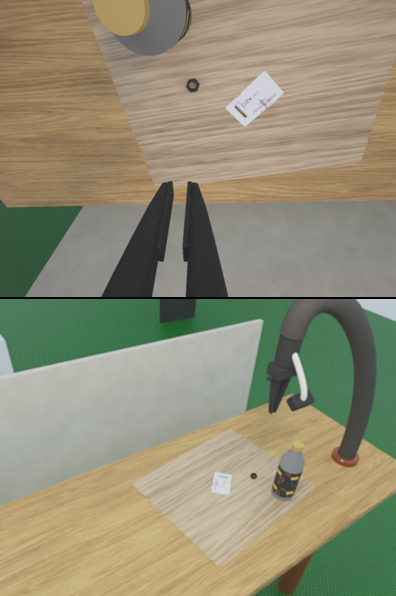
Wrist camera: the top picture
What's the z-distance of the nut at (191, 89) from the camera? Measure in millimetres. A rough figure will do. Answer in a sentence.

From the lens, the nut at (191, 89) is about 326 millimetres away.

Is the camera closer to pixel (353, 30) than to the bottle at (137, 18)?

No.

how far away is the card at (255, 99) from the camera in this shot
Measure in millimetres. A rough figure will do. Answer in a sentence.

The range from the camera to the card at (255, 99) is 339 millimetres.

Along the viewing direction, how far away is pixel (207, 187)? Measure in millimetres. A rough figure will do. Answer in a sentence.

The distance between the lens and pixel (207, 187) is 454 millimetres.

